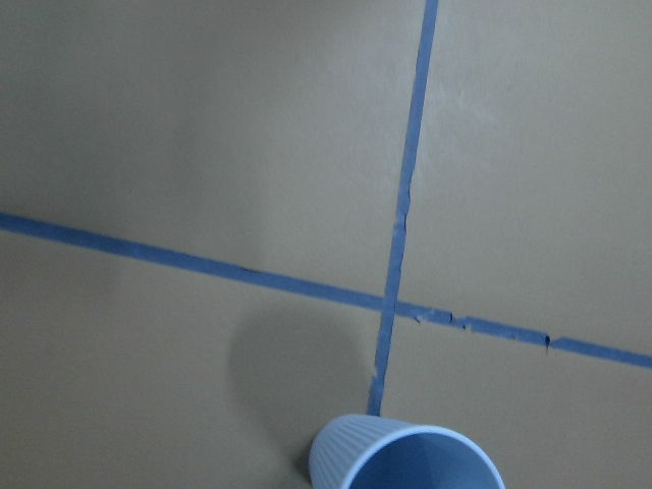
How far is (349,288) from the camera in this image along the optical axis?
29.0 cm

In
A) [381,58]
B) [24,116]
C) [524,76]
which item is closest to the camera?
[24,116]

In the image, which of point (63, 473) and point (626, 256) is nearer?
point (63, 473)

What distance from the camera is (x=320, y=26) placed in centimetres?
30.7

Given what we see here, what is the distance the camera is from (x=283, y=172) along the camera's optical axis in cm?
29.0

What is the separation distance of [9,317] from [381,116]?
24.3 centimetres

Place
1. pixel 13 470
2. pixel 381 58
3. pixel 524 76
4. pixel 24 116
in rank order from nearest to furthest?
pixel 13 470
pixel 24 116
pixel 381 58
pixel 524 76

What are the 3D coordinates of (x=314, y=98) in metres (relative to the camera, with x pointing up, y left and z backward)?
(0.094, 0.008, -0.300)

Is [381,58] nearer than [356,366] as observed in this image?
No

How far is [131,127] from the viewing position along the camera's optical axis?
0.896 feet

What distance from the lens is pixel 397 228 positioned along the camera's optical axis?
30.2 centimetres

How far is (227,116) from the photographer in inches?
11.27

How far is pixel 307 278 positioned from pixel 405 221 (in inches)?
2.92

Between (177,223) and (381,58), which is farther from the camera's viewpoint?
(381,58)

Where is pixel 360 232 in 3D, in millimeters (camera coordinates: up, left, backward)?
(9, -21, -296)

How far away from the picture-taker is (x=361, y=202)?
29.8 centimetres

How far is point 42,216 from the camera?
25.6cm

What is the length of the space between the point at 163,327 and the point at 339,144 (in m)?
0.15

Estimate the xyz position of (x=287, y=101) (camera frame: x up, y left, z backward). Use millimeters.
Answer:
(91, 24, -296)

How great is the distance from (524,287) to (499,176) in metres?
0.08

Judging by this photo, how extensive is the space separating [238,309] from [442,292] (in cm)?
12.8

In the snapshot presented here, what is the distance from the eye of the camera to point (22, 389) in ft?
0.80

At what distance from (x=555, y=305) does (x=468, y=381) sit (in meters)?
0.08
